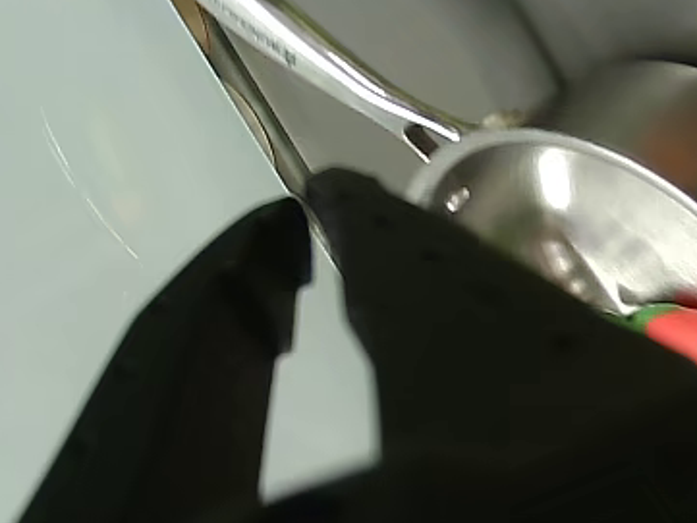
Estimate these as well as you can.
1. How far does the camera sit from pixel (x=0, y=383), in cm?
Looks like 51.1 cm.
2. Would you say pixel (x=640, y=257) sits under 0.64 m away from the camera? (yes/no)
yes
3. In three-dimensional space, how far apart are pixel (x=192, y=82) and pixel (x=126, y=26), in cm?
roughly 6.7 cm
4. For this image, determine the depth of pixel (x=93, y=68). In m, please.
Its depth is about 0.555 m.
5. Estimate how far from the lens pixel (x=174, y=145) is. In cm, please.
I'd estimate 59.2 cm.
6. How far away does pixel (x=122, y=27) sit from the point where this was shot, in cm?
The camera is 56.8 cm from pixel (x=122, y=27).
